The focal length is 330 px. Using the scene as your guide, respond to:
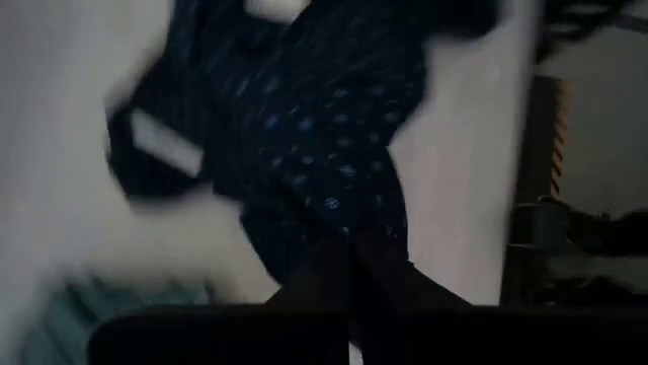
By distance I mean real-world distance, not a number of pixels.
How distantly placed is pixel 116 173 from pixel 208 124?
4.33 inches

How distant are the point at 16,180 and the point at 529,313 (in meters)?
0.461

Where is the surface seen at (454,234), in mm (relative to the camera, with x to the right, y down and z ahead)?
(135, 52, 347)

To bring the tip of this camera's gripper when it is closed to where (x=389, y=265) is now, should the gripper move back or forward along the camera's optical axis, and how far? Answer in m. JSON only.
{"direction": "back", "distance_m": 0.034}

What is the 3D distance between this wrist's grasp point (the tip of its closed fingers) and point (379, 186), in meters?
0.230

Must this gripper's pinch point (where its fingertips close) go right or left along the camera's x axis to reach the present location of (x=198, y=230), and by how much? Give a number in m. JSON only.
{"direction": "left", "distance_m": 0.142}

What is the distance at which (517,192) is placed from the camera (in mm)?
353

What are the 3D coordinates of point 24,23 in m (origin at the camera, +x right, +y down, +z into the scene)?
(-0.344, -0.184, 0.371)

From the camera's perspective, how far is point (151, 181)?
13.56 inches

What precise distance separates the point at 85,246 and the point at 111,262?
1.26 inches

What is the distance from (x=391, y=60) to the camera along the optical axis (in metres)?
0.364

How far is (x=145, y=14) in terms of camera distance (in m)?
0.380

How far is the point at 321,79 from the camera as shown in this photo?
1.152 ft

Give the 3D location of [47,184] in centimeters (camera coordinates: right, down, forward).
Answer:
(-29.3, -0.2, 34.0)

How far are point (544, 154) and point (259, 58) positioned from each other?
0.334 meters

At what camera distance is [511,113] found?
36.8 cm

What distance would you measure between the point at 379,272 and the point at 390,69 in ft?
1.086

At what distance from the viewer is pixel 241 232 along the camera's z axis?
33.9cm

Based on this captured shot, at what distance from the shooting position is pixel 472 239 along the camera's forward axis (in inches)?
13.65

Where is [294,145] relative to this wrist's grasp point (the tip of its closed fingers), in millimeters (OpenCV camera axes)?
(-42, -59, 215)

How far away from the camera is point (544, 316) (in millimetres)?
35

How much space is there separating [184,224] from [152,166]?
0.237ft
